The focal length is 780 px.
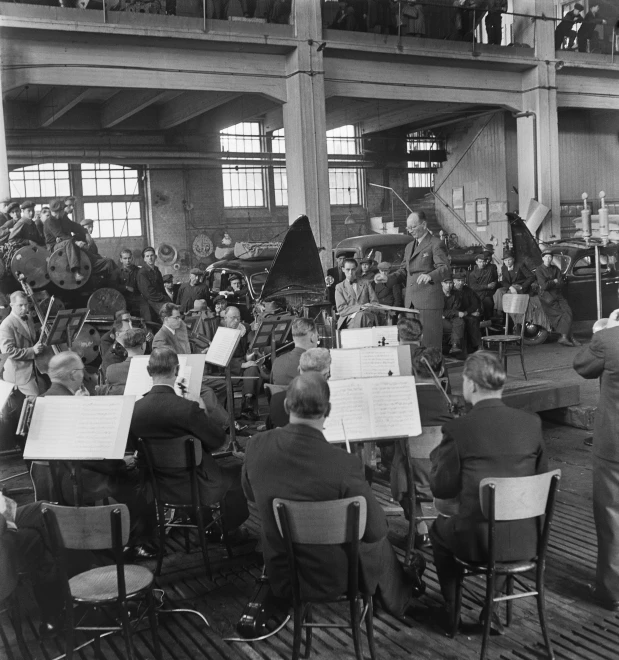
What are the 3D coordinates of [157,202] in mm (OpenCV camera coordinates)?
(-4059, -3405, 20750)

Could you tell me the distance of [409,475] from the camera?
4652 millimetres

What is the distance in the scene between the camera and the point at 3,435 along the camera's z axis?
7660 mm

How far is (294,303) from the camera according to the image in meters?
7.60

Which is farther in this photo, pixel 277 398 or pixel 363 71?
pixel 363 71

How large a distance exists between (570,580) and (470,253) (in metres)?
14.3

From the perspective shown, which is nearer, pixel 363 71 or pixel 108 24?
pixel 108 24

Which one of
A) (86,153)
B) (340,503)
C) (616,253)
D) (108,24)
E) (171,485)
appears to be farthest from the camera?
(86,153)

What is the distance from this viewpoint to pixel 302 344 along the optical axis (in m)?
6.34

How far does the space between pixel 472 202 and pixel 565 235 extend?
3.95 meters

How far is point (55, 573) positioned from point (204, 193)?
18061mm

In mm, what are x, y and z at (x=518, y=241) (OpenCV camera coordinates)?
(3490, -1478, 12977)

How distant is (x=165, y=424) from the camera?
14.9 feet

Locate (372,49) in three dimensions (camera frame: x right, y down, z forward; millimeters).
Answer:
(1242, -5531, 15320)

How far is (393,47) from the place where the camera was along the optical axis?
51.1ft

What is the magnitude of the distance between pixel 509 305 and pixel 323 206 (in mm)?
5672

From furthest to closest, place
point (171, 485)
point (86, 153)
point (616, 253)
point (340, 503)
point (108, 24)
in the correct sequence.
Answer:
point (86, 153), point (616, 253), point (108, 24), point (171, 485), point (340, 503)

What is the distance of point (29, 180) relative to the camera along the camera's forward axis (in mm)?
19484

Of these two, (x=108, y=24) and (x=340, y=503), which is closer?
(x=340, y=503)

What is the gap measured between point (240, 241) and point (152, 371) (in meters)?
17.3

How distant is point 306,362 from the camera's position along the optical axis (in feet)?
16.0

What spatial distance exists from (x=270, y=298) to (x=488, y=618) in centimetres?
425

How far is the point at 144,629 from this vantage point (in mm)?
4051
